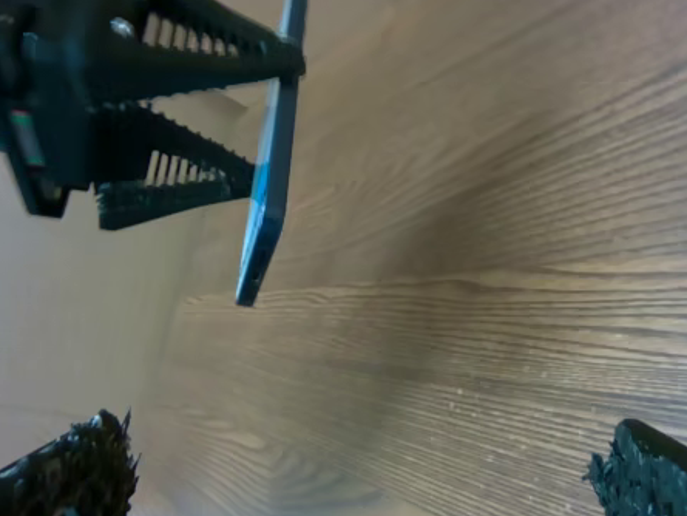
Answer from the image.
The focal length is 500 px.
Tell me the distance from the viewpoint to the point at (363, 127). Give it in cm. 57 cm
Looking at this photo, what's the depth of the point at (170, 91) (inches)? 7 in
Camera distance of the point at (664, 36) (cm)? 29 cm
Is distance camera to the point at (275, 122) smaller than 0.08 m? No
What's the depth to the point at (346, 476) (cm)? 40 cm
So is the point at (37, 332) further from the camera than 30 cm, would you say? Yes
